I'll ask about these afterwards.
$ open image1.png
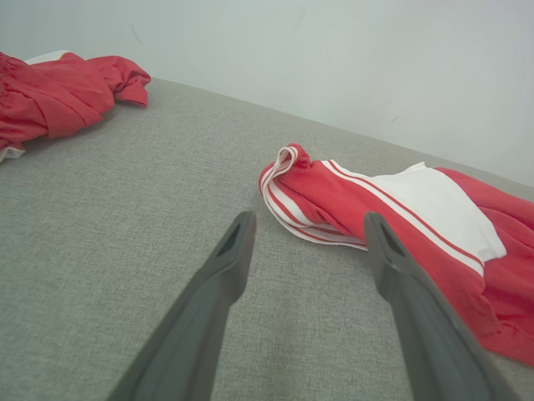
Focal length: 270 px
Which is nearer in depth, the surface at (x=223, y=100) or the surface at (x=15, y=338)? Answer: surface at (x=15, y=338)
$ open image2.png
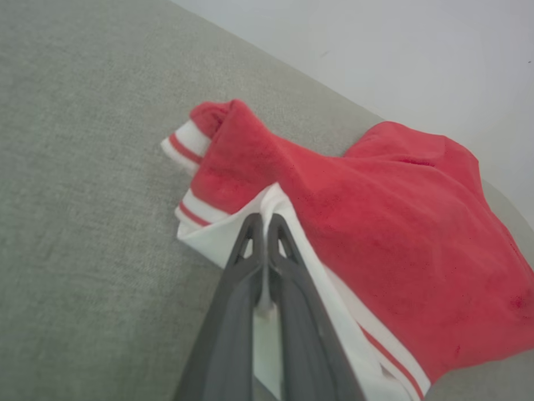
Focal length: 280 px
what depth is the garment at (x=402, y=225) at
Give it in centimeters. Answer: 15.6
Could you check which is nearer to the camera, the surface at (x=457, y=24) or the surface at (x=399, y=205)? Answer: surface at (x=399, y=205)
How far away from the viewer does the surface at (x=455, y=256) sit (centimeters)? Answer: 18.7
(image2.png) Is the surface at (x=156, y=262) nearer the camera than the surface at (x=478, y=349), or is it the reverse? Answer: surface at (x=156, y=262)
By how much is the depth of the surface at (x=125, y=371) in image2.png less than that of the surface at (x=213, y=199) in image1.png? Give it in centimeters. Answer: 13.7
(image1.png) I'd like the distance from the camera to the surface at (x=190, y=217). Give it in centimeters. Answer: 22.0
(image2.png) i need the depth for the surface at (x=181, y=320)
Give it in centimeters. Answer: 11.6
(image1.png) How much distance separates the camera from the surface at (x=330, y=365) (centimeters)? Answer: 16.2
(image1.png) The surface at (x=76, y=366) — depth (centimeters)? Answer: 14.9
